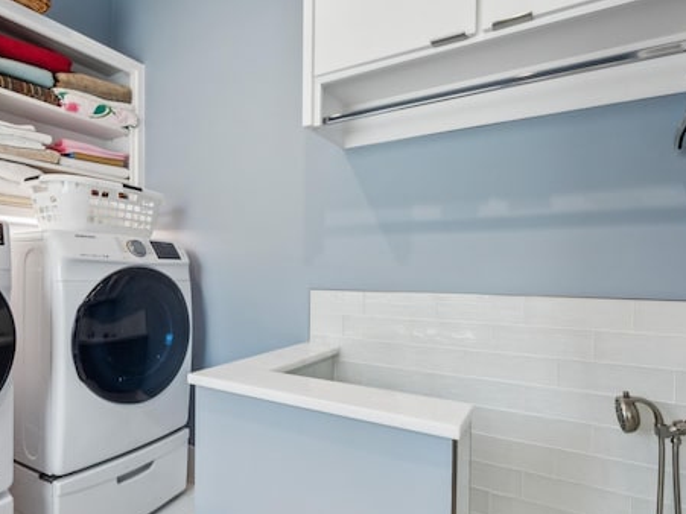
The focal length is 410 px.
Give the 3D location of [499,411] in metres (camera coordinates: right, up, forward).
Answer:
(0.52, -0.52, 1.40)

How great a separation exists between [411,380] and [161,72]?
2157 millimetres

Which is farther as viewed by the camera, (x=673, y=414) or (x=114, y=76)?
(x=114, y=76)

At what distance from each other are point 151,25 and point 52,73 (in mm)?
663

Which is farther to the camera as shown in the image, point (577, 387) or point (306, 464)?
point (577, 387)

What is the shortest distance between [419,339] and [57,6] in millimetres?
2650

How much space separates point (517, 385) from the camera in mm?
1378

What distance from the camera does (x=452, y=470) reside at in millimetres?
822

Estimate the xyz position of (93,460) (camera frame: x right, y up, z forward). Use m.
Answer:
(-0.93, -0.76, 1.40)

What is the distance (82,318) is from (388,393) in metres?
1.13

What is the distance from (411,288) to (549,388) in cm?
55

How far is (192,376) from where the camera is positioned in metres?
1.11

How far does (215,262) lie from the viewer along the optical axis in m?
2.06

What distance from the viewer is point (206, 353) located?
2.09m

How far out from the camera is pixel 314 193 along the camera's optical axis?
5.91ft

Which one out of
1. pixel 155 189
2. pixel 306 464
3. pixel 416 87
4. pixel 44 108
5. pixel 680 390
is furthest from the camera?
pixel 155 189

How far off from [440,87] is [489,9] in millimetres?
330

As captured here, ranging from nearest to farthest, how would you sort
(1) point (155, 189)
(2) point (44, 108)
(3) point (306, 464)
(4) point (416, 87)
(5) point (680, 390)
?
(3) point (306, 464) < (5) point (680, 390) < (4) point (416, 87) < (2) point (44, 108) < (1) point (155, 189)

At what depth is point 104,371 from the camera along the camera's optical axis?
1465mm

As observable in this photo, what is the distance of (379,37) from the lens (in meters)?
1.29

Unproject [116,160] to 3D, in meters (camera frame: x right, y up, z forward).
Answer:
(-1.32, 0.56, 2.26)

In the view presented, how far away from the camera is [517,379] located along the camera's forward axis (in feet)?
4.52

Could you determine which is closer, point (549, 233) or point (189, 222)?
point (549, 233)
